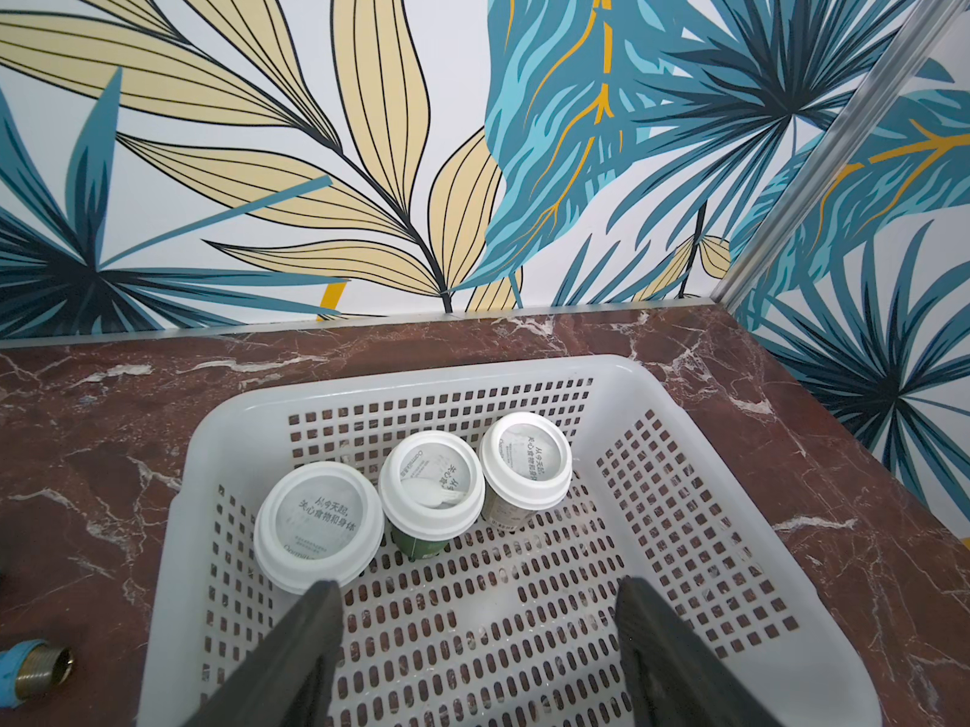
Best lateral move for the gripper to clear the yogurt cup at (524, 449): left.
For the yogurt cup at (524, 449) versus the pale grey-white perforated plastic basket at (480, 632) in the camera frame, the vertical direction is up.
